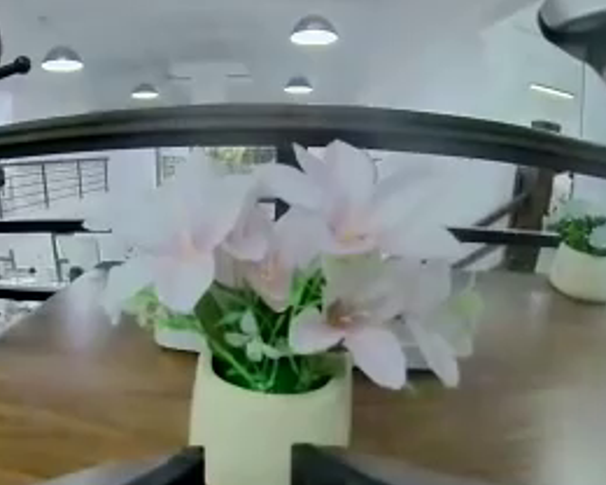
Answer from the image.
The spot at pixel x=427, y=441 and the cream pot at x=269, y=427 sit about 14 centimeters from each other.
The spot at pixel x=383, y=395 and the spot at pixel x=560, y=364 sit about 22 centimeters from each other.
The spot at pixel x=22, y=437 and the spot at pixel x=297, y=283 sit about 23 centimeters from each other.
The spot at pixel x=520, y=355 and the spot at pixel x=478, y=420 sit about 15 centimeters from each other.
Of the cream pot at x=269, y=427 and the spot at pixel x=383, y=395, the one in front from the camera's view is the cream pot at x=269, y=427.
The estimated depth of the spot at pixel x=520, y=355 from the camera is 36 centimeters.
